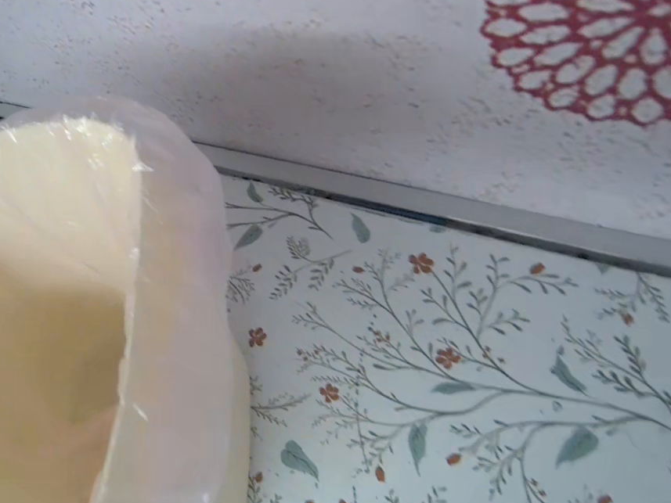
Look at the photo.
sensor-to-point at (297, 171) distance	54.0 cm
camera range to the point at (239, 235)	50.5 cm
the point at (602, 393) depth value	42.5 cm
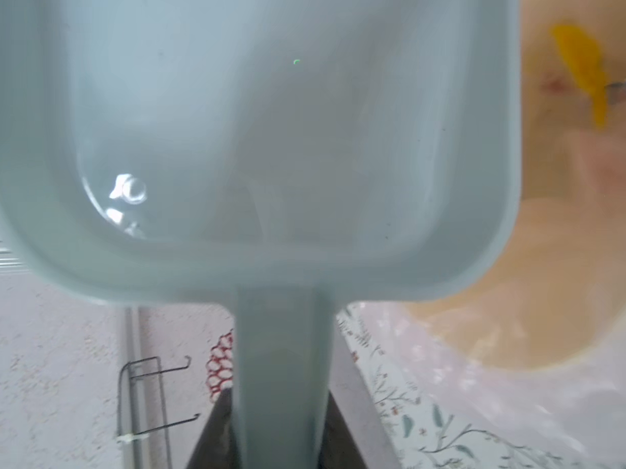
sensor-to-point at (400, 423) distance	55.8 cm
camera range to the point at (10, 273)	48.8 cm
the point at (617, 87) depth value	31.6 cm
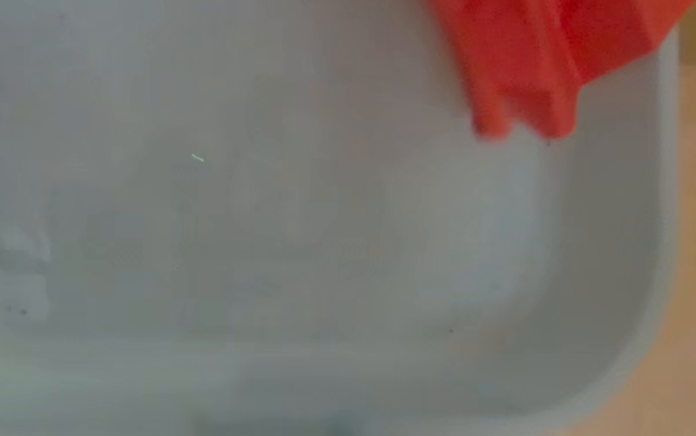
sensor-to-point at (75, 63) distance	8.5 cm
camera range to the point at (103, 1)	8.6 cm
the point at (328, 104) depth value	9.7 cm
